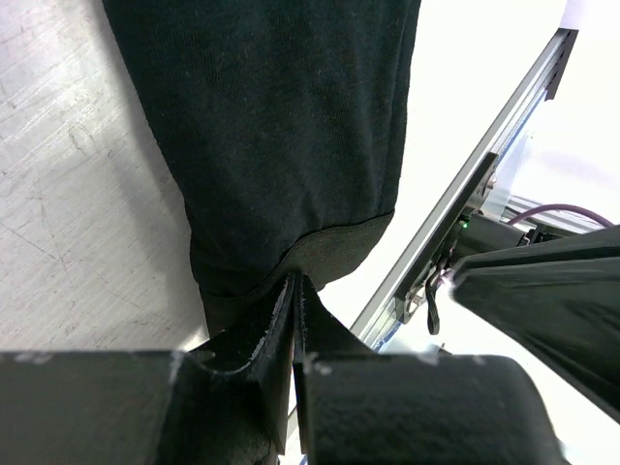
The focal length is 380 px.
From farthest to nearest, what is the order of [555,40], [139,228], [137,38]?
[555,40]
[139,228]
[137,38]

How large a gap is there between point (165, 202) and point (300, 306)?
0.153 ft

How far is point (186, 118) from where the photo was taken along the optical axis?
9.0 centimetres

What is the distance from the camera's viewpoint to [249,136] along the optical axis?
0.108m

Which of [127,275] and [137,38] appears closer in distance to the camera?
[137,38]

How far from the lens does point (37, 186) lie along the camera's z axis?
76mm

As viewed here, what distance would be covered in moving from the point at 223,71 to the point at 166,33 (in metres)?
0.017

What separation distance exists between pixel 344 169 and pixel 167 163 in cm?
7.1

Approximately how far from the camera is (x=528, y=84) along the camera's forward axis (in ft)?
1.367

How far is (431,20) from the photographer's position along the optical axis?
0.178 m

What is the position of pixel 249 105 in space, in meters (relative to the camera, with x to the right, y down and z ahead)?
(-0.016, -0.036, 0.104)

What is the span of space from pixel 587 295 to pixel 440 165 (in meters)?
0.178

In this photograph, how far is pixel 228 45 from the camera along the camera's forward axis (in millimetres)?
91

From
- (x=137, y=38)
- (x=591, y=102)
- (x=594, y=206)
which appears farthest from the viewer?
(x=594, y=206)

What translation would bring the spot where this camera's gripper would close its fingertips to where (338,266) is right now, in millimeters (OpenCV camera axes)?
(19, -3, 28)

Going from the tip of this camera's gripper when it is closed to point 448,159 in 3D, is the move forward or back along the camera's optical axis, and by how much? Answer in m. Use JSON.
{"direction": "forward", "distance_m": 0.141}

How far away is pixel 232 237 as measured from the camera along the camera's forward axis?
0.376 feet

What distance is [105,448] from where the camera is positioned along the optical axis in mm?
29

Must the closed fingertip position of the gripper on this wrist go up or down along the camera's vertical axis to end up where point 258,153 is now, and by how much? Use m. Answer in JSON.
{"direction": "up", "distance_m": 0.042}

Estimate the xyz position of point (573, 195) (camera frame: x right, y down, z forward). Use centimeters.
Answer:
(43.7, -6.8, 61.9)

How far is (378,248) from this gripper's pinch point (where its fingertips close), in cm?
11.3

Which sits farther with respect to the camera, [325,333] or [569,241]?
[569,241]

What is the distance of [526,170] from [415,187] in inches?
19.45

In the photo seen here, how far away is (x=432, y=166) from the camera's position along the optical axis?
0.267 m

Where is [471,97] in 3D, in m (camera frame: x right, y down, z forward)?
(0.118, -0.101, 0.274)

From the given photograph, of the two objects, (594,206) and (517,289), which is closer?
(517,289)

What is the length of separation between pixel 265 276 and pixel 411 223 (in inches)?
7.03
